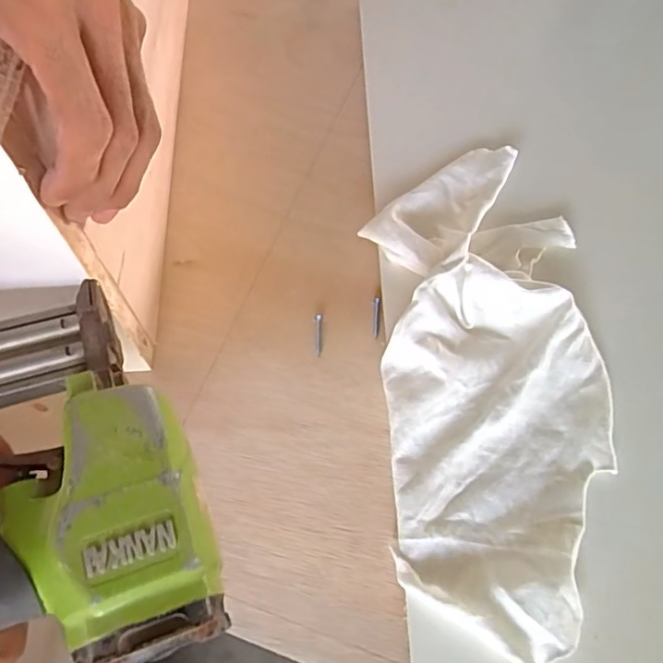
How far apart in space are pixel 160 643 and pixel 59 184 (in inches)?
7.25

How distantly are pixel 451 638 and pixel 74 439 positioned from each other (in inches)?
8.37

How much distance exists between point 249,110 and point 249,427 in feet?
1.007

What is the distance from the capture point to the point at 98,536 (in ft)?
0.685

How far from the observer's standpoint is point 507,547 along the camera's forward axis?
302 mm

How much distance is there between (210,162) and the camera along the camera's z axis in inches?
19.20

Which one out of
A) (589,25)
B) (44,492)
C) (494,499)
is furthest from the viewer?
(589,25)

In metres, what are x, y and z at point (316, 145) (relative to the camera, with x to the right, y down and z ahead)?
(-0.013, -0.164, 0.488)

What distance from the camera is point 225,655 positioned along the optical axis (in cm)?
98.6

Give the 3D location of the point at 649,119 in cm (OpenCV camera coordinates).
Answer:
(34.7, -23.1, 60.4)

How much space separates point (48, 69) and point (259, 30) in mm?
431

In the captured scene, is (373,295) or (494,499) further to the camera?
(373,295)

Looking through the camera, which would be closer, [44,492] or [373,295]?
[44,492]

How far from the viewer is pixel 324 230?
1.455ft

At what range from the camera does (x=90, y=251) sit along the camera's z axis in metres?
0.289

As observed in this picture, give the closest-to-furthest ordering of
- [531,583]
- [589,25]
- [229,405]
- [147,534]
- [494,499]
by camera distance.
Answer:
[147,534]
[531,583]
[494,499]
[229,405]
[589,25]

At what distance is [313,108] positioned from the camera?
1.671 feet

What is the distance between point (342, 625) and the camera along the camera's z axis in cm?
30.5

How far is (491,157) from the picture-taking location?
0.435 metres

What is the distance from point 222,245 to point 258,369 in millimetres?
116

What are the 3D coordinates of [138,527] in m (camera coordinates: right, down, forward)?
(-0.074, 0.075, 0.212)

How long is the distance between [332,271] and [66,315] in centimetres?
20.4
